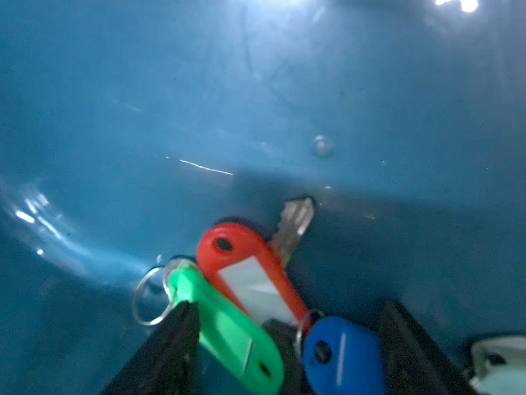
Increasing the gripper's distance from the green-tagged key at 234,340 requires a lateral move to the right.
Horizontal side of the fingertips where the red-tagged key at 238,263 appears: left
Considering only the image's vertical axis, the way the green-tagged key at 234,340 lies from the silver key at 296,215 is down.
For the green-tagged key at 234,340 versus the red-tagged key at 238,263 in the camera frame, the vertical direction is down.
